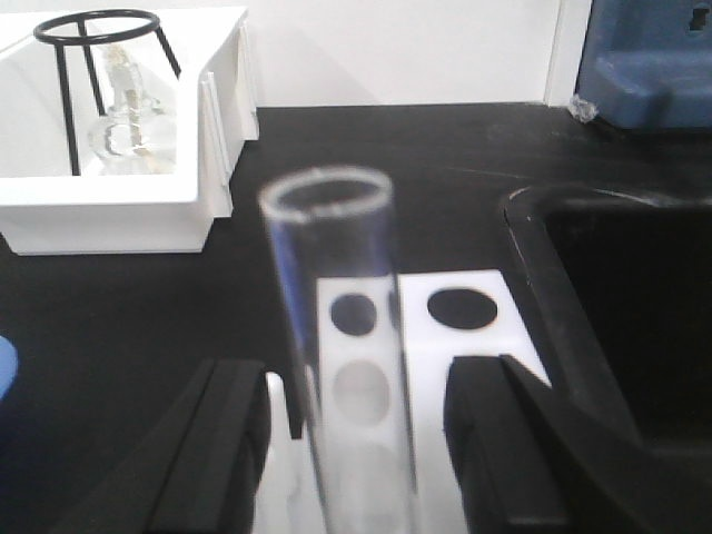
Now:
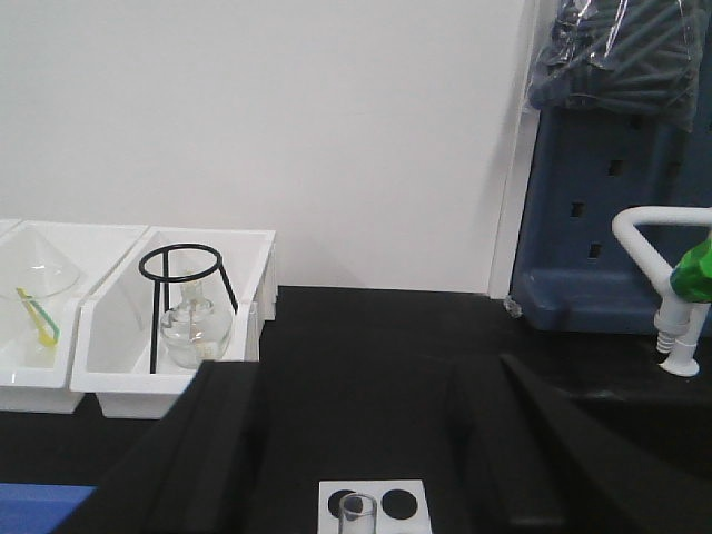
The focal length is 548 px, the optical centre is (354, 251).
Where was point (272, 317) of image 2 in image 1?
[253, 137]
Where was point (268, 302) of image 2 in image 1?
[246, 112]
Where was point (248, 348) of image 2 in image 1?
[205, 140]
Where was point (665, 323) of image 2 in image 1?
out of view
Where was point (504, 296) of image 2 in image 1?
[568, 99]
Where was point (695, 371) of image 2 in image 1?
out of view
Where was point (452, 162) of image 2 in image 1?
out of view
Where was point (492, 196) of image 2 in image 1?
out of view
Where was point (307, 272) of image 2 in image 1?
[300, 85]
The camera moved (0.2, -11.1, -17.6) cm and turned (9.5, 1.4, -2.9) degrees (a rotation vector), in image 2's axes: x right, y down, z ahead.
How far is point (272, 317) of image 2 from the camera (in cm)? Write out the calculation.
Same point in image 1: (253, 137)
Lens distortion: small
With the camera's turn undone = (253, 137) rotated by (-9.5, -1.4, 2.9) degrees = (245, 224)
Shift in y = 224 - 317 = -93 px
Pixels from centre = 224 - 251 = -27 px
Depth = (focal length * move down - pixels from centre * move ahead) / shift = (548 * (-11.1) - (-27) * (-17.6)) / (-93) = (-6082.8 - 475.2) / (-93) = -6558 / (-93) = 70.5 cm
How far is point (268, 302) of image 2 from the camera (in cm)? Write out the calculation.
Same point in image 1: (246, 112)
Lens distortion: small
With the camera's turn undone = (246, 112) rotated by (-9.5, -1.4, 2.9) degrees = (240, 200)
Shift in y = 200 - 302 = -102 px
Pixels from centre = 200 - 251 = -51 px
Depth = (focal length * move down - pixels from centre * move ahead) / shift = (548 * (-11.1) - (-51) * (-17.6)) / (-102) = (-6082.8 - 897.6) / (-102) = -6980.4 / (-102) = 68.4 cm
